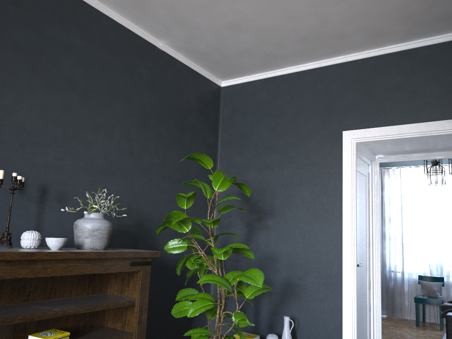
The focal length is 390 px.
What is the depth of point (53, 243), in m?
2.179
